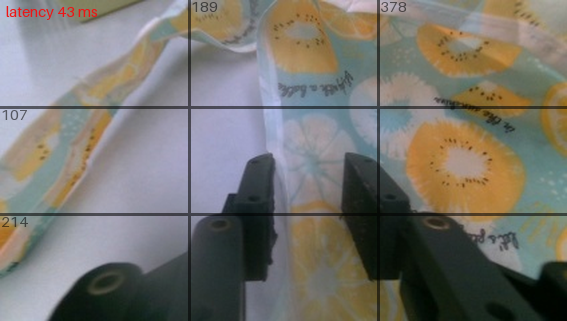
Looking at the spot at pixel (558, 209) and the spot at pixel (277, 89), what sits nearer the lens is the spot at pixel (558, 209).
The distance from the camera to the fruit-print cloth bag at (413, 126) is 11.2 cm.
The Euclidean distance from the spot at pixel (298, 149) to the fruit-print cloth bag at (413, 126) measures 4.5 cm.
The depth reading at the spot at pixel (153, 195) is 12.8 cm.
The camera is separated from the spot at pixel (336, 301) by 8.2 cm.
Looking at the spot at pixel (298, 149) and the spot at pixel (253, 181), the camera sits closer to the spot at pixel (253, 181).
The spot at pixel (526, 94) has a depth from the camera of 10.9 cm.
